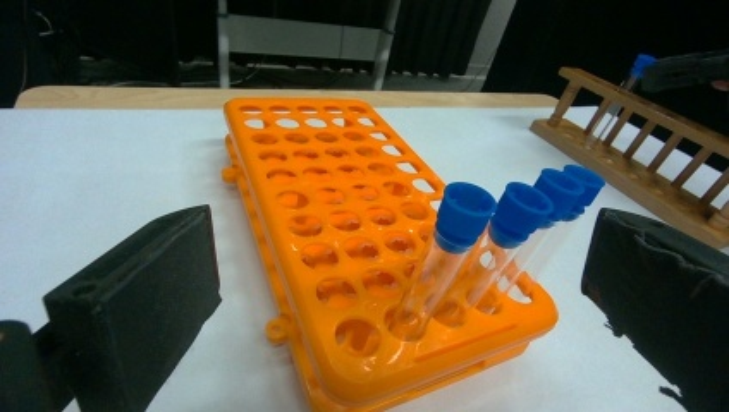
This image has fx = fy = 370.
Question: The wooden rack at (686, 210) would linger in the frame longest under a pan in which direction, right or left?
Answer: right

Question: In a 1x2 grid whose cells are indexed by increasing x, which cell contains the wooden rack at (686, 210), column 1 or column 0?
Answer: column 1

